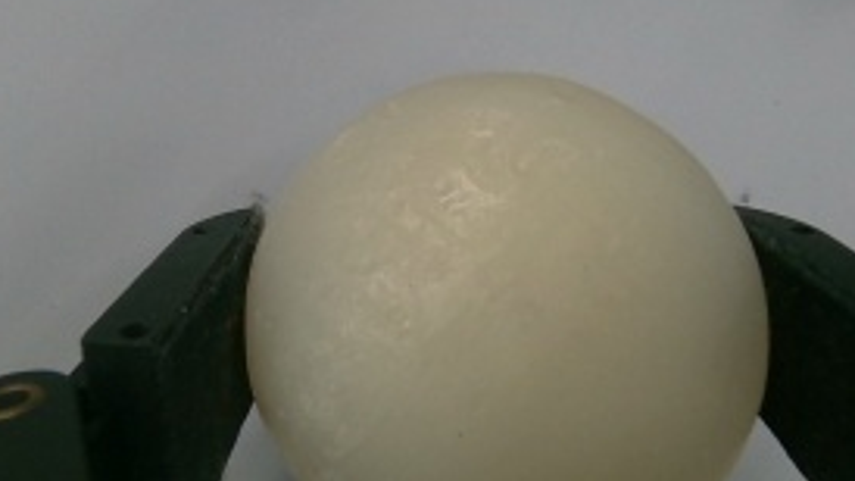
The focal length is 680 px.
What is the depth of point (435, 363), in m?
0.07
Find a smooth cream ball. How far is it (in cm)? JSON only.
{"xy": [507, 298], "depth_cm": 7.1}
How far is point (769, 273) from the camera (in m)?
0.09
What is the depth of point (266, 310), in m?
0.08
